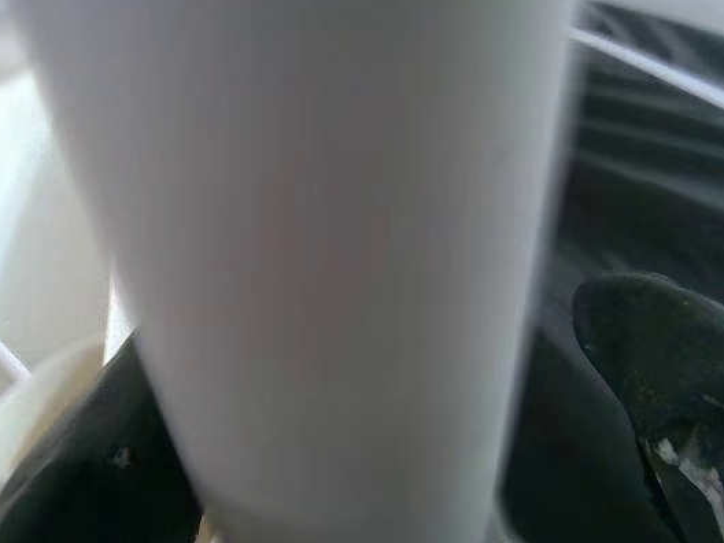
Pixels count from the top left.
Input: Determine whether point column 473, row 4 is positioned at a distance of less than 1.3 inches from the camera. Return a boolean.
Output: False
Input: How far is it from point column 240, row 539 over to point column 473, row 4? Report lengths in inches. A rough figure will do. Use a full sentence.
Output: Point column 240, row 539 and point column 473, row 4 sit about 3 inches from each other.
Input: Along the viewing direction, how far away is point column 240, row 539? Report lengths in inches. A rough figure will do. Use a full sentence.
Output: The estimated depth of point column 240, row 539 from the camera is 3 inches.
